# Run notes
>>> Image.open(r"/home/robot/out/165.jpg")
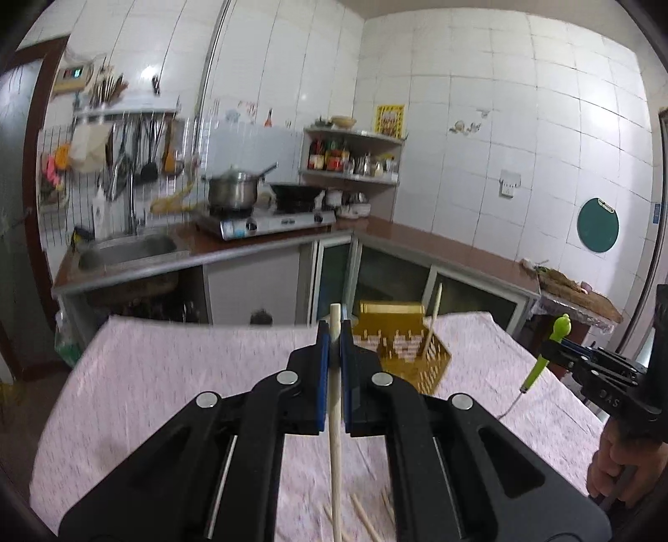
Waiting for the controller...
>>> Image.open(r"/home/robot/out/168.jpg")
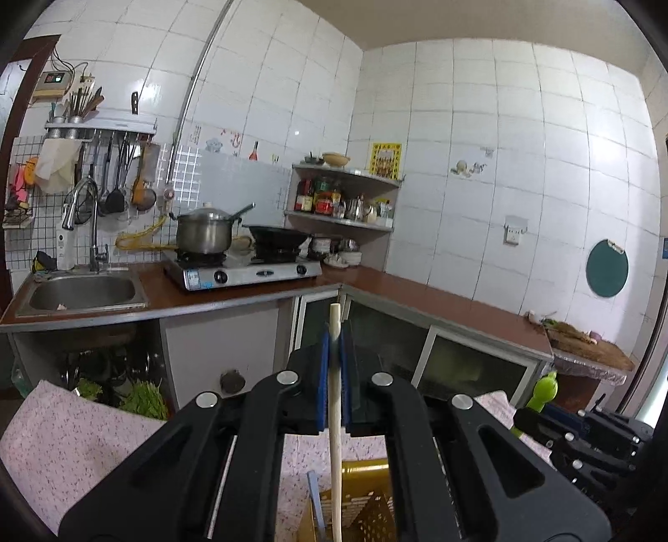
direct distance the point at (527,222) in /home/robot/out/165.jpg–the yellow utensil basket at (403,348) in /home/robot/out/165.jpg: 5 ft
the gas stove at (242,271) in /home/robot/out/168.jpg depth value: 3 ft
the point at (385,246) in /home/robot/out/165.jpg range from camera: 5 ft
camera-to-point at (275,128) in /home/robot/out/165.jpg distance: 5 ft
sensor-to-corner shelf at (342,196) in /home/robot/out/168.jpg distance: 6 ft
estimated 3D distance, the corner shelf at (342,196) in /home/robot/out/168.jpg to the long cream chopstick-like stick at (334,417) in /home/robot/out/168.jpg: 6 ft
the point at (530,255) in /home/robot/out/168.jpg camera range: 4 ft
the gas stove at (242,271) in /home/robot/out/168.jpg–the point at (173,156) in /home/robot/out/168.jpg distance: 2 ft
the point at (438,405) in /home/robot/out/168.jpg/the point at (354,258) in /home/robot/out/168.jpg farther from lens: The point at (354,258) in /home/robot/out/168.jpg
